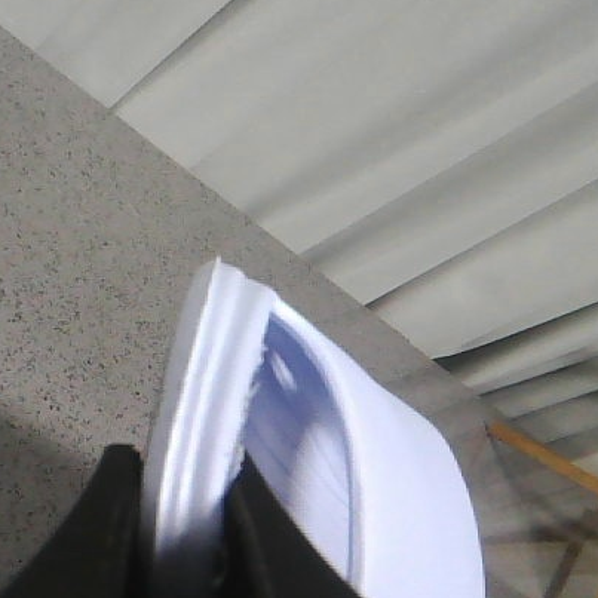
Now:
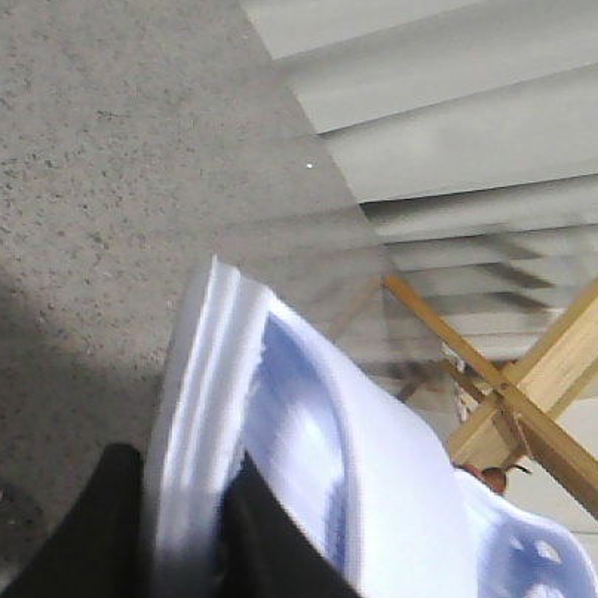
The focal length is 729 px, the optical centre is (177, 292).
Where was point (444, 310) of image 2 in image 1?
[573, 453]
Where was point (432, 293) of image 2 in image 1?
[552, 436]
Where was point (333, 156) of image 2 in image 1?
[388, 322]
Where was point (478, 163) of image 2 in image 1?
[525, 297]
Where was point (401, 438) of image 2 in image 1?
moved
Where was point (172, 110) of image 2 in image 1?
hidden
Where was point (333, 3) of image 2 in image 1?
[327, 201]
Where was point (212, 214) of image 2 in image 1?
hidden
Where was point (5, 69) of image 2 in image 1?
[55, 307]
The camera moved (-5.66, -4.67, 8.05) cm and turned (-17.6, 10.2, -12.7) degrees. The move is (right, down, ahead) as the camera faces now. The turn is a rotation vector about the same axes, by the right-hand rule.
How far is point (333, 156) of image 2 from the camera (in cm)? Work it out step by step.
Same point in image 1: (388, 322)
Lens distortion: small
Corrected for the turn = (388, 322) rotated by (17.6, -10.2, 12.7) degrees = (270, 129)
Shift in x = 270 - 333 = -63 px
Pixels from centre = 270 - 177 = 93 px
Depth = (focal length * move right - pixels from centre * move ahead) / shift = (729 * (-5.66) - 93 * 8.05) / (-63) = (-4126.14 - 748.65) / (-63) = -4874.79 / (-63) = 77.4 cm
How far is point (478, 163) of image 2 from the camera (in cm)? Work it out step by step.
Same point in image 1: (525, 297)
Lens distortion: small
Corrected for the turn = (525, 297) rotated by (17.6, -10.2, 12.7) degrees = (400, 137)
Shift in x = 400 - 478 = -78 px
Pixels from centre = 400 - 177 = 223 px
Depth = (focal length * move right - pixels from centre * move ahead) / shift = (729 * (-5.66) - 223 * 8.05) / (-78) = (-4126.14 - 1795.15) / (-78) = -5921.29 / (-78) = 75.9 cm
